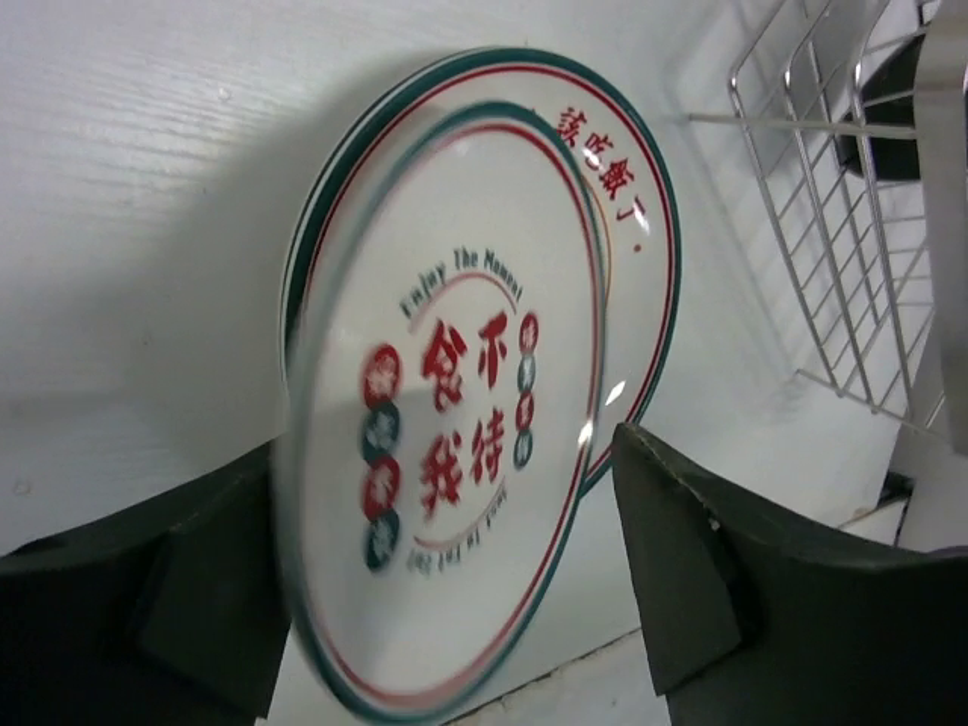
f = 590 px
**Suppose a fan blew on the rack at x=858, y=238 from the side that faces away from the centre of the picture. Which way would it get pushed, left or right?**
left

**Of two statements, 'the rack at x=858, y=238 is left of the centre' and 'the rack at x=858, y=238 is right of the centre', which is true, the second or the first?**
the second

